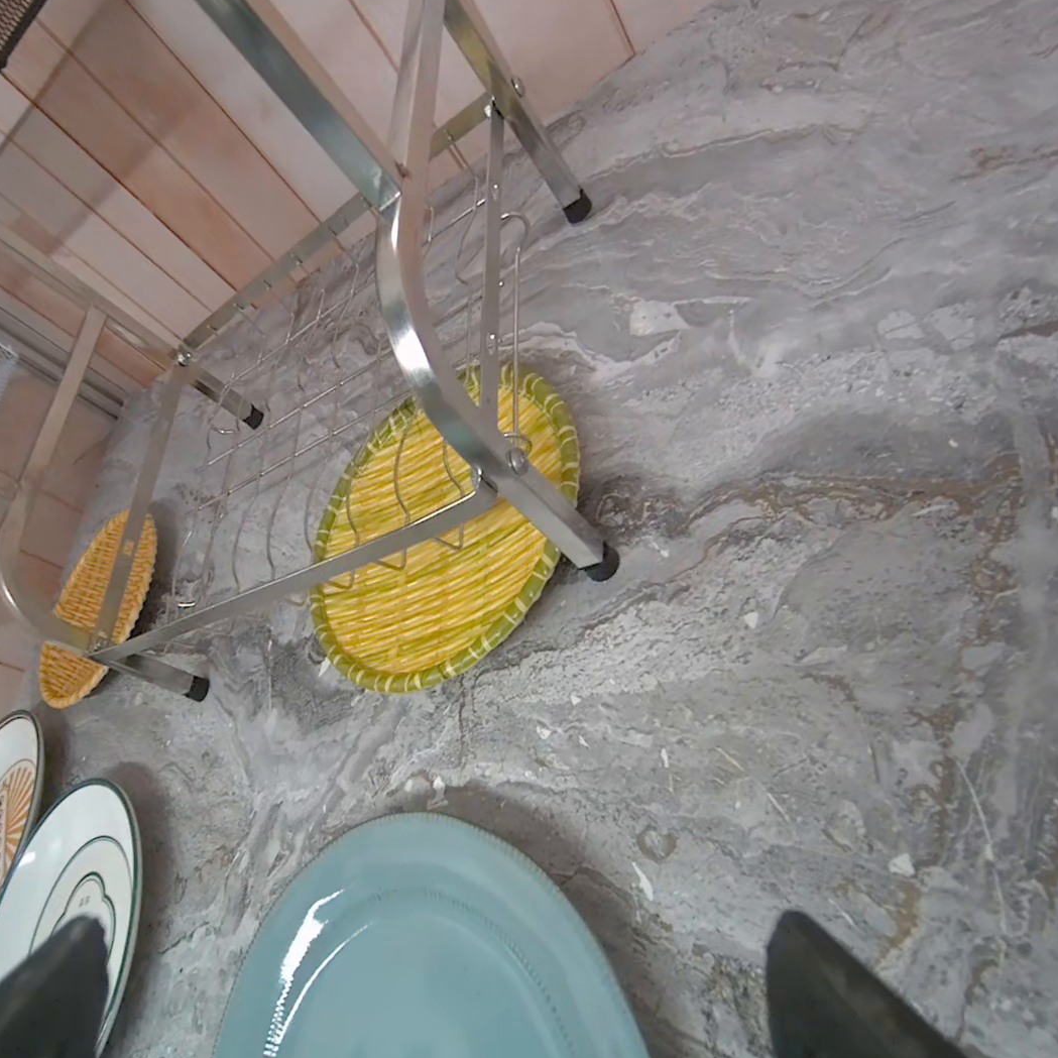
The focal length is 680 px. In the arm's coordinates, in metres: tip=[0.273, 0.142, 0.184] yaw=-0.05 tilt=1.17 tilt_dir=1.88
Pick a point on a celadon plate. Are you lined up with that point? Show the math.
Celadon plate: at (430, 1038)
Going straight down, the gripper lands at: (782, 991)
Error right in the picture: about -0.132 m
Error up in the picture: about -0.010 m
Picture right, in the arm's axes = (cos(yaw), sin(yaw)) = (cos(-0.05), sin(-0.05)) = (0.999, -0.050)
Picture up, in the arm's axes = (-sin(yaw), cos(yaw)) = (0.050, 0.999)
Move = error right * picture right + error up * picture up = -0.132 * (0.999, -0.050) + (-0.010) * (0.050, 0.999) = (-0.132, -0.003) m
Goal = tip + move = (0.273, 0.142) + (-0.132, -0.003) = (0.141, 0.139) m
Distance to move = sqrt((-0.132)^2 + (-0.003)^2) = 0.132 m
Lined up (within 0.02 m)? 0.132 >= 0.02, so no
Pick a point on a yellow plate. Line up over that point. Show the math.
Yellow plate: at (409, 617)
Going straight down, the gripper lands at: (782, 991)
Error right in the picture: about -0.137 m
Error up in the picture: about 0.163 m
Picture right, in the arm's axes = (cos(yaw), sin(yaw)) = (cos(-0.05), sin(-0.05)) = (0.999, -0.050)
Picture up, in the arm's axes = (-sin(yaw), cos(yaw)) = (0.050, 0.999)
Move = error right * picture right + error up * picture up = -0.137 * (0.999, -0.050) + 0.163 * (0.050, 0.999) = (-0.129, 0.170) m
Goal = tip + move = (0.273, 0.142) + (-0.129, 0.170) = (0.144, 0.312) m
Distance to move = sqrt((-0.129)^2 + 0.170^2) = 0.213 m
Already lined up (within 0.02 m)? 0.213 >= 0.02, so no
